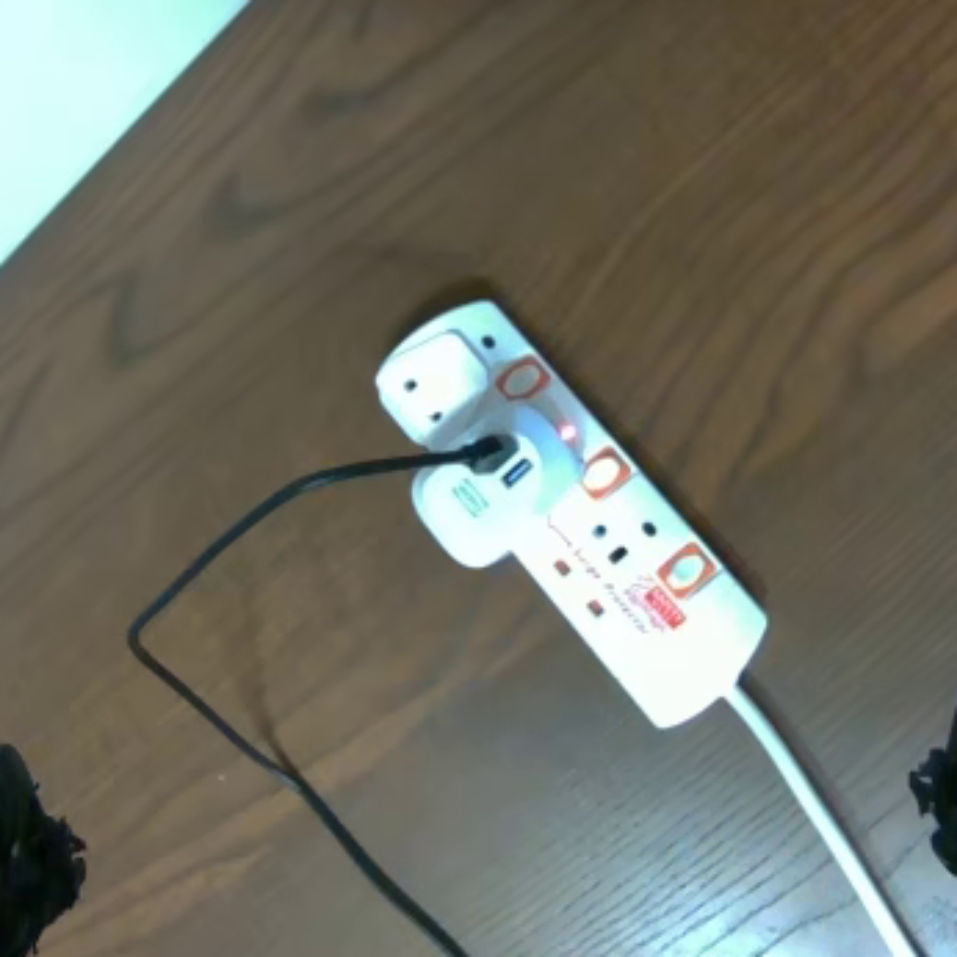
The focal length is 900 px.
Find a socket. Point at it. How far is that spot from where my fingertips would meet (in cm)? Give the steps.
Where the fingertips would meet: at (457, 795), depth: about 9.5 cm
Socket: at (648, 596), depth: about 38.2 cm
Forward = object depth - fingertip depth = 38.2 - 9.5 = 28.7 cm
Right of the fingertips: about 8.1 cm
Down from the fingertips: about 2.1 cm
Total distance = sqrt(forward^2 + right^2 + down^2) = sqrt(28.7^2 + 8.1^2 + 2.1^2) = 29.9 cm
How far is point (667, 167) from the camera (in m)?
0.410
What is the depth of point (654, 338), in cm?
41.0
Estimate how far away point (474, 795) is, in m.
0.426
